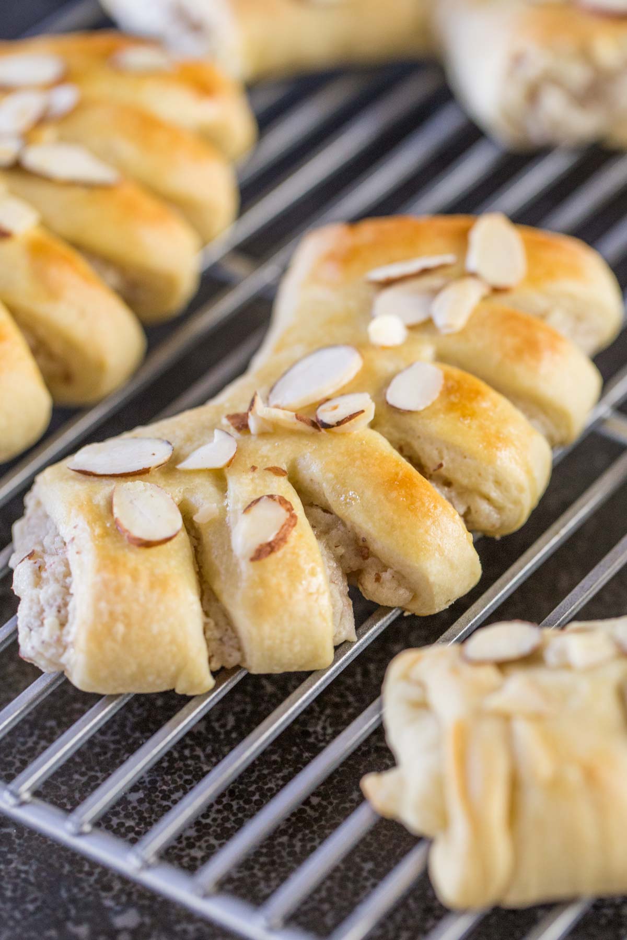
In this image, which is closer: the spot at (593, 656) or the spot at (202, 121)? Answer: The spot at (593, 656).
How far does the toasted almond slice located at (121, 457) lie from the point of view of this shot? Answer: About 11.4 inches.
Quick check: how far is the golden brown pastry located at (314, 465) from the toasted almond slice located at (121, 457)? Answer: About 1.2 inches.
